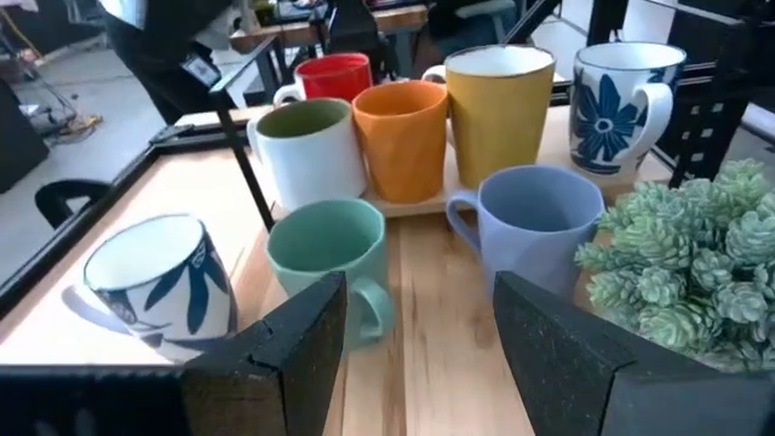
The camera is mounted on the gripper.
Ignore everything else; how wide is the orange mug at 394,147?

approximately 7.8 cm

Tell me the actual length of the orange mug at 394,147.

approximately 12.2 cm

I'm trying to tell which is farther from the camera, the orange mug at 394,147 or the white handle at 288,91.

the white handle

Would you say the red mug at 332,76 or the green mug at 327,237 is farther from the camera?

the red mug

